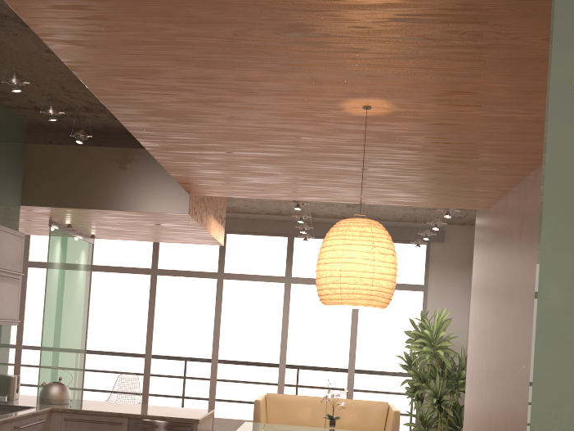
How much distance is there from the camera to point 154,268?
1088cm

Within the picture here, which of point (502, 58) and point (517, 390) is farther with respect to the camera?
point (517, 390)

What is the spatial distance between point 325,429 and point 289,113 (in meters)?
5.01

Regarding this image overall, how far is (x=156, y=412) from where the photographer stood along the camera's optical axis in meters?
5.70

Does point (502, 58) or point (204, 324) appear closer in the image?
point (502, 58)

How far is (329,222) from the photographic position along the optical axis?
35.6 ft

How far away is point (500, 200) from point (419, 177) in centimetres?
91

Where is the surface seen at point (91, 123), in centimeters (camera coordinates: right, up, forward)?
(-177, 82, 667)

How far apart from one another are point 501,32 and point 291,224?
802 centimetres

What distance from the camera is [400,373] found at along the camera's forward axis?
10.4m

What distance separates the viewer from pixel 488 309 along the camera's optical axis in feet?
19.3

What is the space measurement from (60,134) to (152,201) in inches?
52.0

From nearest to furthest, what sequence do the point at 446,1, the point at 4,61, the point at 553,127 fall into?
the point at 553,127 → the point at 446,1 → the point at 4,61

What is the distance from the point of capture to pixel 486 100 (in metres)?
3.64

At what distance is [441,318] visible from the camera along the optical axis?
895 centimetres

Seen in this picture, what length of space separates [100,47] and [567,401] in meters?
2.78

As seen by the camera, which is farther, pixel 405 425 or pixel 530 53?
pixel 405 425

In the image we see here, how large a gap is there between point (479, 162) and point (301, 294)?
618 cm

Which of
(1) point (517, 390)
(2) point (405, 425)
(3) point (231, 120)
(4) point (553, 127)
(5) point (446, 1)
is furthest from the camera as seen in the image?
(2) point (405, 425)

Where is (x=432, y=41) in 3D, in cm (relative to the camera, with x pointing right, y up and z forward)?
(57, 68, 301)

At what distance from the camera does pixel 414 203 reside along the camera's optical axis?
623 cm

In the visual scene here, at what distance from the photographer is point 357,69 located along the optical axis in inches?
132

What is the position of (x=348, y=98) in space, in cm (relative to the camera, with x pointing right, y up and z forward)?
(31, 57, 373)
